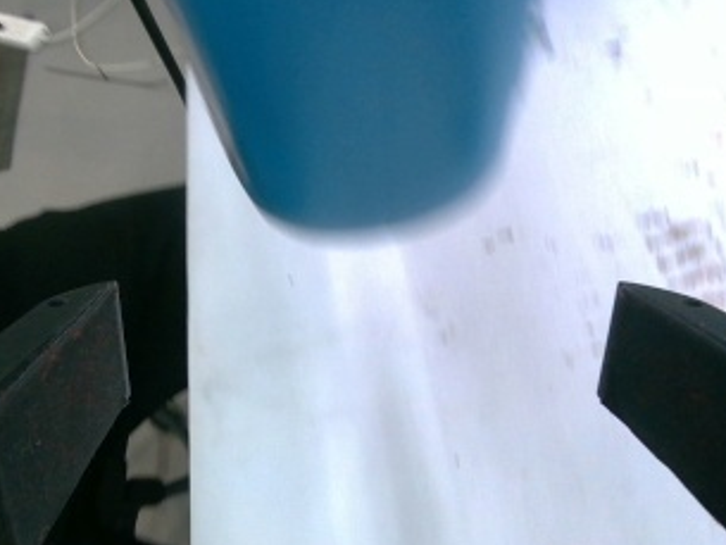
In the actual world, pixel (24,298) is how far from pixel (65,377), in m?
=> They're about 0.346 m apart.
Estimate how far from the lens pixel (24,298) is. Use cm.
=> The camera is 35.2 cm from pixel (24,298).
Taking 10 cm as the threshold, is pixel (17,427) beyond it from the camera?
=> no
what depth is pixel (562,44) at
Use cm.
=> Approximately 31.9 cm.
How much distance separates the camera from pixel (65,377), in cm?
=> 7.1 cm or so.
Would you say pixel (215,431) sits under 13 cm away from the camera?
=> no
